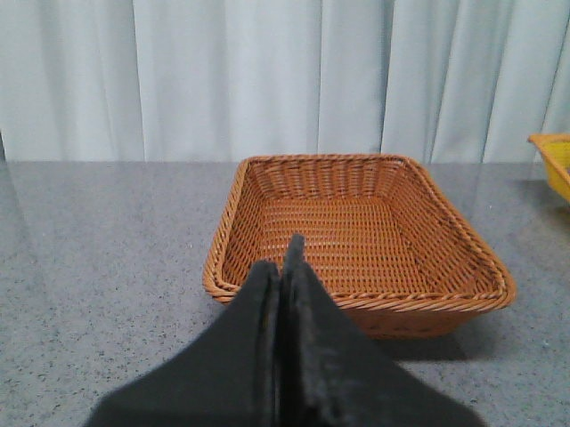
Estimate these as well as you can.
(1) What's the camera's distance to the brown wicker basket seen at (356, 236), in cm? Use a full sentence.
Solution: The brown wicker basket seen at (356, 236) sits 51.2 centimeters from the camera.
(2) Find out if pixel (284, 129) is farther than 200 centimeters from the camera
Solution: nope
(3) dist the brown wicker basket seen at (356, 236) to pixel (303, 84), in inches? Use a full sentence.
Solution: A straight line from the brown wicker basket seen at (356, 236) to pixel (303, 84) would be 13.6 inches long.
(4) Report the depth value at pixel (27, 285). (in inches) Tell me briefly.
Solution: The distance from the camera to pixel (27, 285) is 17.5 inches.
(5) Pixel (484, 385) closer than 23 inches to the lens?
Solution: yep
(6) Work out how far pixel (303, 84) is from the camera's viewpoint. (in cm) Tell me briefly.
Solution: The camera sees pixel (303, 84) at a depth of 75.4 centimeters.
